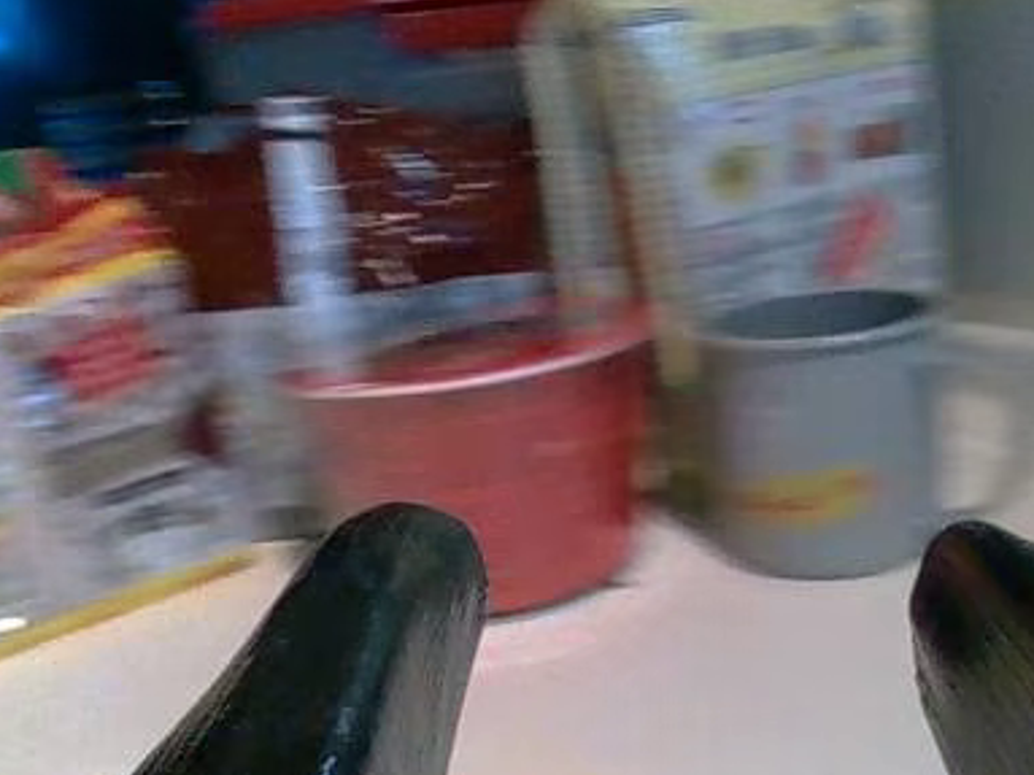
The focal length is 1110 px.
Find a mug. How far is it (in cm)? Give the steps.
Position in the image: (813, 433)
Edges: (697, 438), (935, 432)
Span in the image = √((935 - 697)² + (438 - 432)²) = 238 px
Physical span ≈ 7.6 cm
Distance from the camera = focal length · physical span / span in the image = 1110 · 7.6 / 238 = 35.4 cm
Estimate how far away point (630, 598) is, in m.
0.361
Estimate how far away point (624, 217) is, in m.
0.406
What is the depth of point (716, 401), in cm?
35.9
